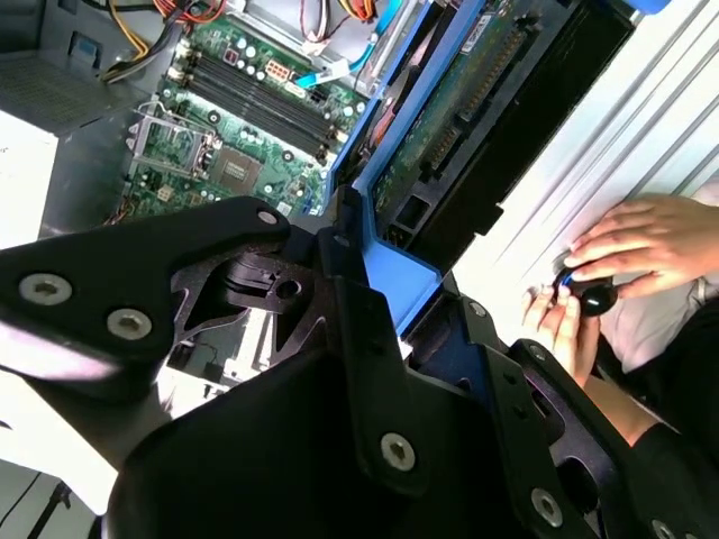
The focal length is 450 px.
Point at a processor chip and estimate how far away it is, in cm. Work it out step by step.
Position in the image: (236, 171)
Endpoints: (216, 162), (255, 181)
Size in pixels = sqrt((255 - 216)**2 + (181 - 162)**2) = 43 px
True size ~ 4.1 cm
Distance from the camera = focal length * true size / size in pixels = 450 * 4.1 / 43 = 42.9 cm
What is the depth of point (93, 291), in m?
0.07
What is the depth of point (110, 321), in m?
0.07
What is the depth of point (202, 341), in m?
0.39
